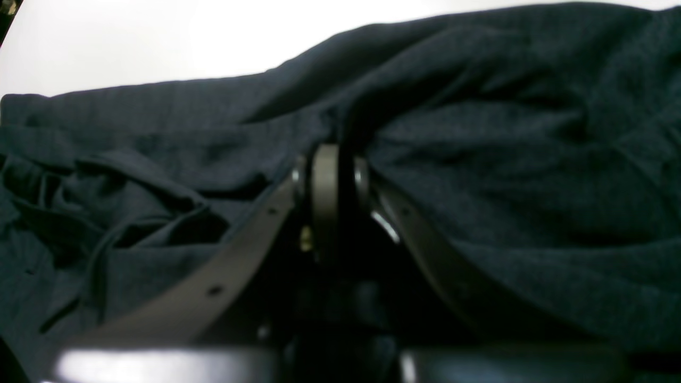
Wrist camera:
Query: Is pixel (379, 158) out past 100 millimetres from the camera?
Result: Yes
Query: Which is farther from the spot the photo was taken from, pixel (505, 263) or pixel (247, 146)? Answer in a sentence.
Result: Pixel (247, 146) is further.
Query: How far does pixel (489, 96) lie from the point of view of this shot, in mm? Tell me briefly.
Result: Roughly 124 millimetres from the viewpoint.
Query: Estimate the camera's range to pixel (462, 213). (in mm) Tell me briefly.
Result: Somewhere near 118 millimetres.
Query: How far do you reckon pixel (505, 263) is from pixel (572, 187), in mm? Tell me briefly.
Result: Estimated: 39 millimetres.
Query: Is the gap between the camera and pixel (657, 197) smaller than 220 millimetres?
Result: Yes
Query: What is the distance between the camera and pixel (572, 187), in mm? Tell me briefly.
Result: Depth: 110 millimetres.
